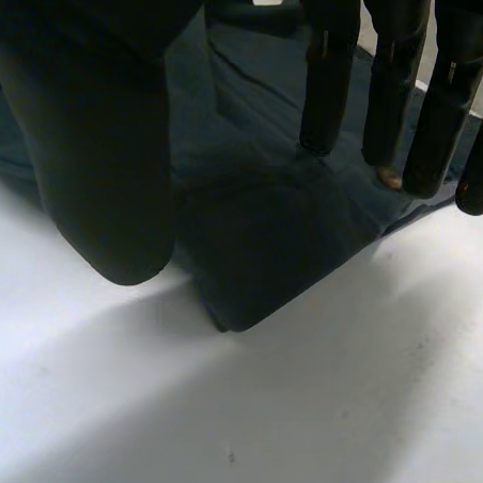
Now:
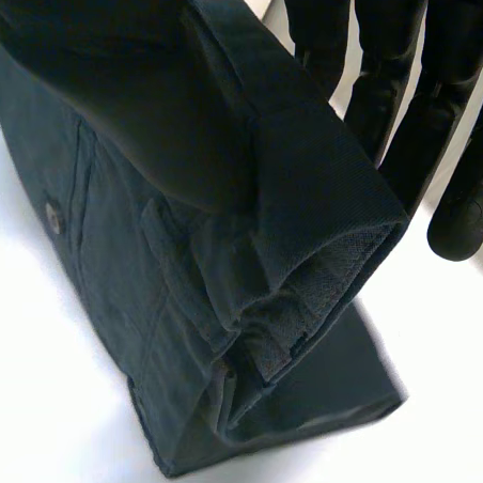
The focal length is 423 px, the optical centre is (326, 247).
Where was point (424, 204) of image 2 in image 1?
hidden
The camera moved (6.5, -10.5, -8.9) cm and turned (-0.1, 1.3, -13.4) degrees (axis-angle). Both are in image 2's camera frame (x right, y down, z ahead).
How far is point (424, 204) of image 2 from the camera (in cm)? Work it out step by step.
In image 1: hidden, so can't triangulate
Depth ≈ 76.7 cm
